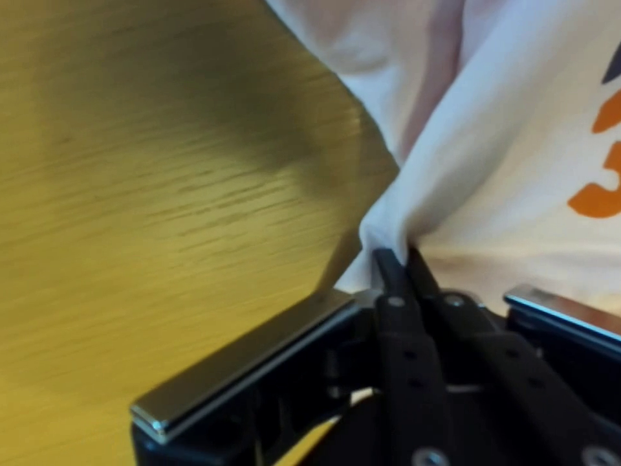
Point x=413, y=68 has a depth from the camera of 136 mm.
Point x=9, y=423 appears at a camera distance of 206 mm.
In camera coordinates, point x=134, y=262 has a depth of 166 mm.
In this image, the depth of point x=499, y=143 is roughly 148 mm.
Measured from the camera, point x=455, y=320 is 115 mm away.
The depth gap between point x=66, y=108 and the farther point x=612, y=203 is 37 mm.
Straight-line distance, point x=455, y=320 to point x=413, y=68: 72 mm.
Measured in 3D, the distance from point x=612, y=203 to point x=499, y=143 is 55 mm.
